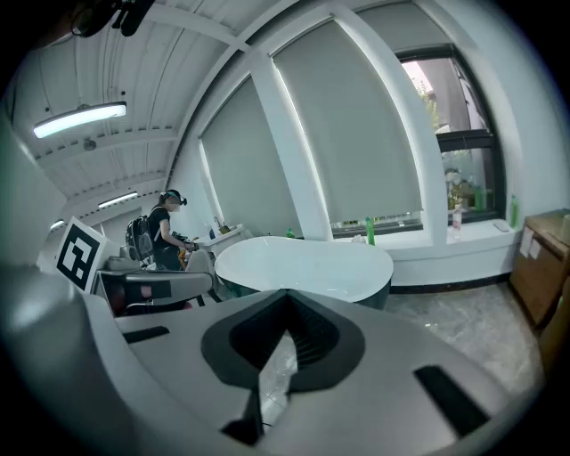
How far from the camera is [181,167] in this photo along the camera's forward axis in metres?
2.257

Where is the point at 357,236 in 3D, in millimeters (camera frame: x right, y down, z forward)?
(559, 80, 982)

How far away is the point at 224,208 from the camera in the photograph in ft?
6.565

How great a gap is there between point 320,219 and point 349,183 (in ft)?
1.196

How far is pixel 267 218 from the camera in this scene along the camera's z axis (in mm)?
1539

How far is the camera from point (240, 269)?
1.144 metres

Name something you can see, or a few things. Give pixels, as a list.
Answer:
- person (163,240)

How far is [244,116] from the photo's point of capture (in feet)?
4.077

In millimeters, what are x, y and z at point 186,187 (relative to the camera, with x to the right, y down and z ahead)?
(-2032, -794, 2323)

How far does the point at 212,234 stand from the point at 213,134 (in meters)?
1.529

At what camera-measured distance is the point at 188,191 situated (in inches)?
91.32

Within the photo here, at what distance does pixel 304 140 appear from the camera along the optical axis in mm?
1005

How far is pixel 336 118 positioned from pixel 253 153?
0.905 metres

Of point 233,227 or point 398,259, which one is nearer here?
point 398,259

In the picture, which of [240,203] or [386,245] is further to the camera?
[240,203]

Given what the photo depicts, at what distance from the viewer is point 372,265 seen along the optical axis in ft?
2.349

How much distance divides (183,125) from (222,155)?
0.931 m

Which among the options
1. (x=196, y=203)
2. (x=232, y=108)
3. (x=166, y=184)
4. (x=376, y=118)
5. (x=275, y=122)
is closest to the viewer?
(x=376, y=118)
